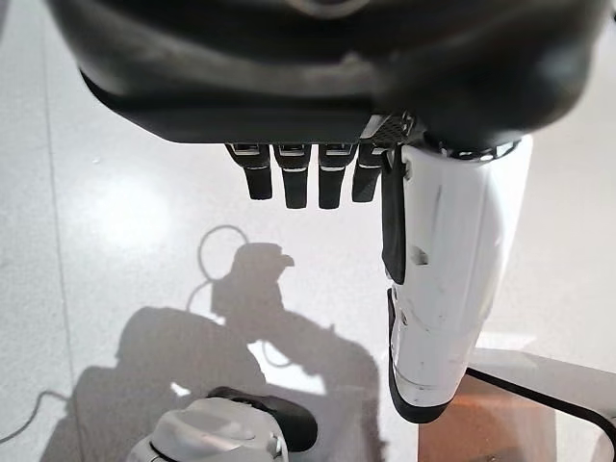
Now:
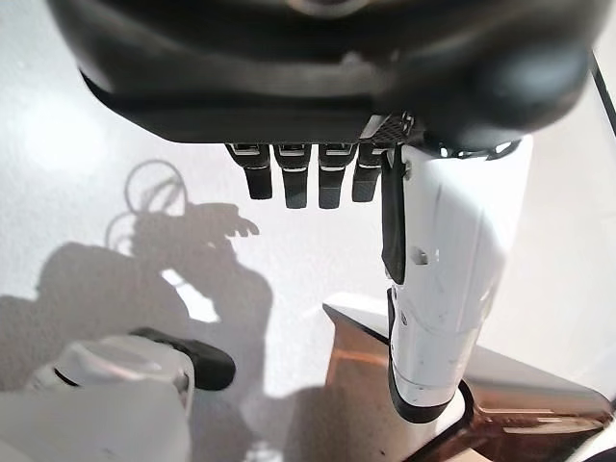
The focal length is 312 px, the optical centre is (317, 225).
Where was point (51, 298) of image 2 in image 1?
[134, 366]
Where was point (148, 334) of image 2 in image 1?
[226, 394]
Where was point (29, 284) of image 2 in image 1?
[113, 353]
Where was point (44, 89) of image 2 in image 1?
[116, 176]
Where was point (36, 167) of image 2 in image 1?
[114, 245]
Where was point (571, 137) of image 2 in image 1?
out of view
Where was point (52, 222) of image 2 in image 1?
[131, 292]
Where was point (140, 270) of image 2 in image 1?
[211, 328]
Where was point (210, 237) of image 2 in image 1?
[272, 285]
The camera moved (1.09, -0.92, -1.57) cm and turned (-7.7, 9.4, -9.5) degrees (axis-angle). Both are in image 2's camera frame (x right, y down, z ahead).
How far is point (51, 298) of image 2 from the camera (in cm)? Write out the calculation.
Match in image 1: (134, 366)
Lens distortion: small
Without the rotation = (134, 366) rotated by (7.7, -9.4, 9.5) degrees = (48, 294)
Disparity in y = 294 - 298 = -4 px, too small to triangulate
Estimated depth ≈ 46.9 cm
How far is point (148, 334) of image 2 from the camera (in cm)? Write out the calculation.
Match in image 1: (226, 394)
Lens distortion: small
Without the rotation = (226, 394) rotated by (7.7, -9.4, 9.5) degrees = (150, 332)
Disparity in x = 150 - 148 = 2 px, too small to triangulate
Estimated depth ≈ 51.9 cm
